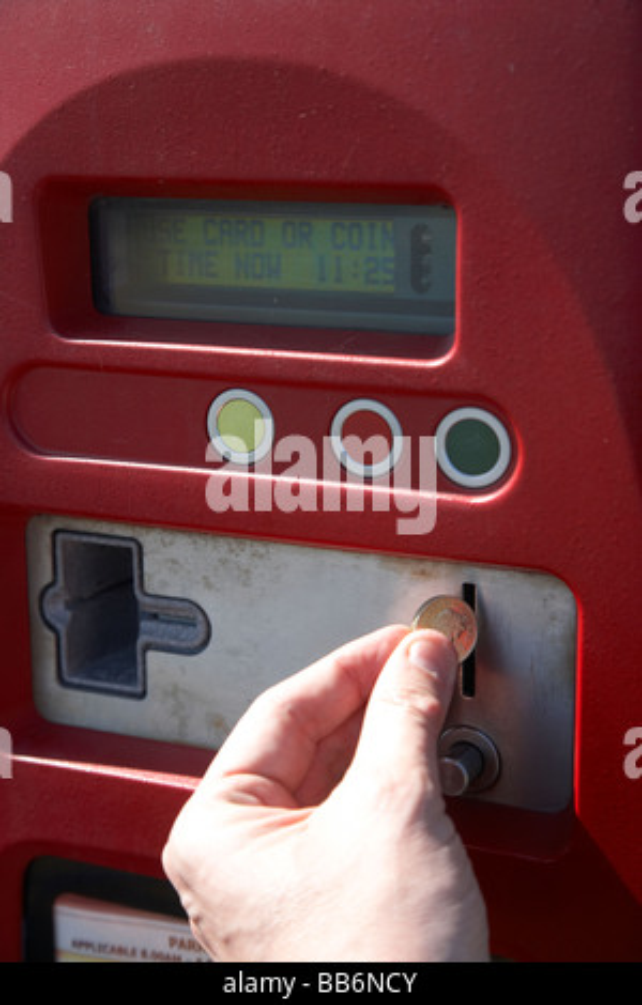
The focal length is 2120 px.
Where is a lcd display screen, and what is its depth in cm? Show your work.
Location: (279, 264)
Edge pixels: (95, 255), (454, 272)
Apparent span = √((454 − 95)² + (272 − 255)²) = 359 px
Actual span ≈ 12.3 cm
Depth = focal length × actual span ÷ apparent span = 2120 × 12.3 ÷ 359 = 72.6 cm
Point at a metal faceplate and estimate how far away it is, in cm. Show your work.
Location: (298, 631)
Edge pixels: (33, 606), (572, 674)
Apparent span = √((572 − 33)² + (674 − 606)²) = 543 px
Actual span ≈ 19.1 cm
Depth = focal length × actual span ÷ apparent span = 2120 × 19.1 ÷ 543 = 74.6 cm
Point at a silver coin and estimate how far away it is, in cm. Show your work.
Location: (450, 623)
Edge pixels: (422, 604), (476, 644)
Apparent span = √((476 − 422)² + (644 − 604)²) = 67 px
Actual span ≈ 2.3 cm
Depth = focal length × actual span ÷ apparent span = 2120 × 2.3 ÷ 67 = 72.8 cm
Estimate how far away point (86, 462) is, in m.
0.76
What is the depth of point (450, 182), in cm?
67.7
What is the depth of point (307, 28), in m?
0.68
